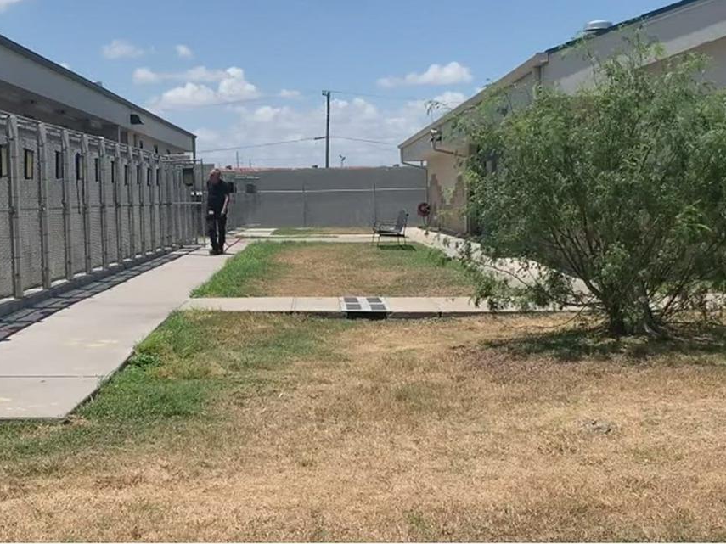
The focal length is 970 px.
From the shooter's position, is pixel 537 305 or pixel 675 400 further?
pixel 537 305

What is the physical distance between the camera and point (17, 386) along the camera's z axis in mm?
7318

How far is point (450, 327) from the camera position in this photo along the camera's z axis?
11.1m

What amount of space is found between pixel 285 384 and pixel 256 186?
3748 centimetres

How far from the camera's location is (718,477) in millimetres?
5116

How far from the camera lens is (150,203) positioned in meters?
21.5

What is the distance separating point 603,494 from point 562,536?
2.06 feet

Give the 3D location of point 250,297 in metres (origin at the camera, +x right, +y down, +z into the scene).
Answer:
(-1.57, 0.35, 13.48)

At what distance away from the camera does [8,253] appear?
1163cm

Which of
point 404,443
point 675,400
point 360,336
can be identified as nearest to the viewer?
point 404,443

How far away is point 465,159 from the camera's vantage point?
32.0 feet

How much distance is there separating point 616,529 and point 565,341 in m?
5.34

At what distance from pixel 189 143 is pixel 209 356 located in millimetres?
37025

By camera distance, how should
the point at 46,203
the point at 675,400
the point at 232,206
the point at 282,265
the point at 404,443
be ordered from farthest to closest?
1. the point at 232,206
2. the point at 282,265
3. the point at 46,203
4. the point at 675,400
5. the point at 404,443

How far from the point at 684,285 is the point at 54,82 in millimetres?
16785

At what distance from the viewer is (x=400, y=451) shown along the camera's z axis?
5.72m

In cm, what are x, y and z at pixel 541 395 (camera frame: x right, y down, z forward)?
(132, 92, 728)

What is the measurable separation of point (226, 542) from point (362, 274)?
44.7ft

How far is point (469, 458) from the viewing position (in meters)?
5.57

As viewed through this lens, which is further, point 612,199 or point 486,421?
point 612,199

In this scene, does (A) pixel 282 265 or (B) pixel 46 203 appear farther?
(A) pixel 282 265

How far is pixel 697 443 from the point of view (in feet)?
19.0

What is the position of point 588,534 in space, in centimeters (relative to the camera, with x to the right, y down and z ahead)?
(99, 116, 433)
